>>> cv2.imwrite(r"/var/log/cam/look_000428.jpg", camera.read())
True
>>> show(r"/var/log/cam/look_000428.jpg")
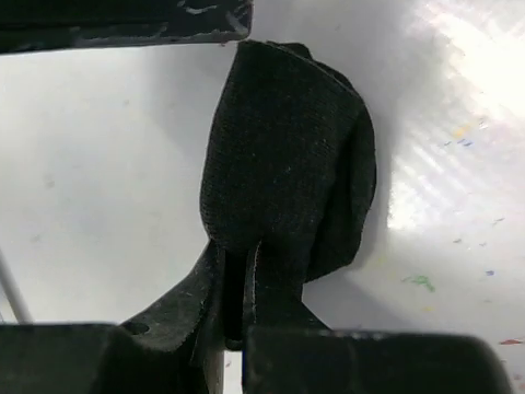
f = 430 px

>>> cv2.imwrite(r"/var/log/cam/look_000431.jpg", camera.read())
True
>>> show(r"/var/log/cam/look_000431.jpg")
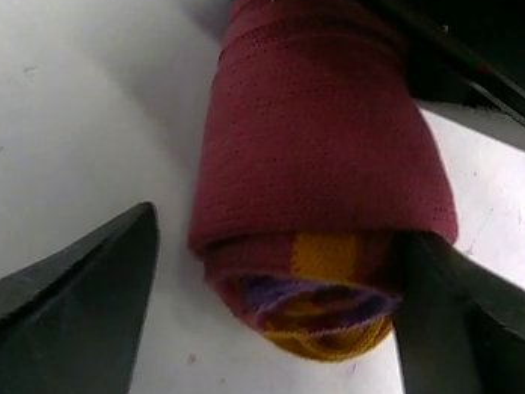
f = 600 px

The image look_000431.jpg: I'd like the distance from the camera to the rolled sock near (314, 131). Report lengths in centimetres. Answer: ~12.6cm
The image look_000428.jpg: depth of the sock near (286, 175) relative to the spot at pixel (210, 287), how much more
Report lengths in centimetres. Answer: ~3.7cm
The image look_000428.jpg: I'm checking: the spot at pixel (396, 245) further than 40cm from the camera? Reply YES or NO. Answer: NO
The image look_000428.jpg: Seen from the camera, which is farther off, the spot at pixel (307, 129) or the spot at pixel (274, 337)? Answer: the spot at pixel (307, 129)
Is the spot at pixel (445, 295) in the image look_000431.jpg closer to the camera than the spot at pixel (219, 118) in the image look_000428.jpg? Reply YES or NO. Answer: YES
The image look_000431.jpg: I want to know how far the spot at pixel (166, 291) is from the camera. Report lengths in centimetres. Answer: ~15.9cm
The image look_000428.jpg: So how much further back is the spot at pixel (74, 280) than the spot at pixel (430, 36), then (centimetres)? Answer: ~11.6cm
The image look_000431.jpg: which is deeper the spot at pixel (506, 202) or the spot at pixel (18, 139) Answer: the spot at pixel (506, 202)
